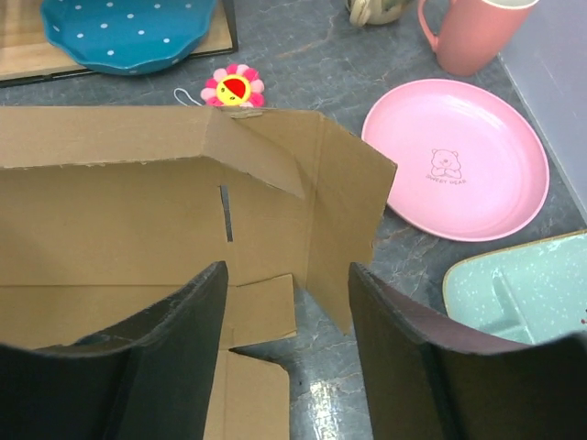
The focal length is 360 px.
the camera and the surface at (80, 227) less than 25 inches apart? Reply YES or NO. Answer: YES
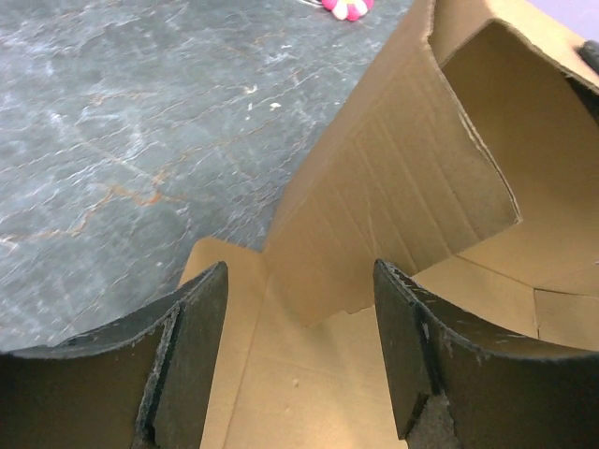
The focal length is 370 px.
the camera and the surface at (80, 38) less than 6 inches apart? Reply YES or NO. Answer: NO
